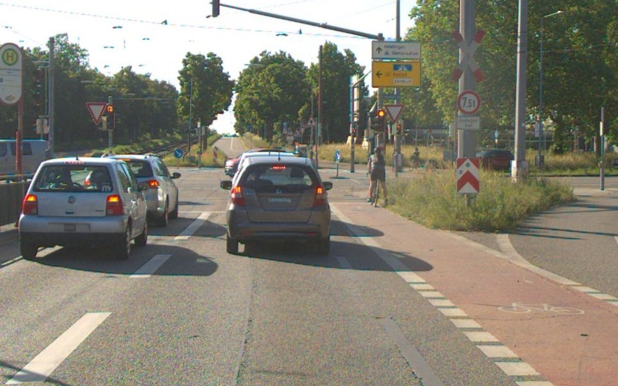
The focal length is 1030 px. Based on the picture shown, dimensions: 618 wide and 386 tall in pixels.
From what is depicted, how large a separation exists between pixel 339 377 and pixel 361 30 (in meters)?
34.0

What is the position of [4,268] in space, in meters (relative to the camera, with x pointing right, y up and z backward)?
(-4.08, -0.97, -13.79)

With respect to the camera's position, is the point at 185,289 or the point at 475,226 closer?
the point at 185,289

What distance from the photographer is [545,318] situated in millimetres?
10200

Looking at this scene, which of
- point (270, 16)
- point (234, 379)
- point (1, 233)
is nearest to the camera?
point (234, 379)

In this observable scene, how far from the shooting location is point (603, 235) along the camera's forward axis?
21.7 m

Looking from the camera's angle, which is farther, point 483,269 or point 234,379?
point 483,269

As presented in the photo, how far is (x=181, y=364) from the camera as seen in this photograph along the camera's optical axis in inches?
304

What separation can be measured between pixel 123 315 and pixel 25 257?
5.84 m

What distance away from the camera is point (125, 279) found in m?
12.7

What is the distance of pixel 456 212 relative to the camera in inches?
907

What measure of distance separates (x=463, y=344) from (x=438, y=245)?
32.2ft

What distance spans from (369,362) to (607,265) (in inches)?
348

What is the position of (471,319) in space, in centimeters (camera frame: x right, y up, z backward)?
(157, -117, -1001)

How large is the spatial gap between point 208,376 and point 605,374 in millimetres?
2872

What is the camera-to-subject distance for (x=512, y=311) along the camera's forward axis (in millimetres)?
10565

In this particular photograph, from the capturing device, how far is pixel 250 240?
1666 centimetres

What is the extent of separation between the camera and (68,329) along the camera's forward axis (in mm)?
9146

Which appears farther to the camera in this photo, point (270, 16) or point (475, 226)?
point (270, 16)

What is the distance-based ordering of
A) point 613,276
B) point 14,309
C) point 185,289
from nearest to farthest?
point 14,309
point 185,289
point 613,276

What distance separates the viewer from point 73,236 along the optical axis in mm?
14869

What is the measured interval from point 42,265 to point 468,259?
6.46 meters

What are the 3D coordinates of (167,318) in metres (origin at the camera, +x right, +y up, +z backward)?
(-1.35, -1.14, -9.85)
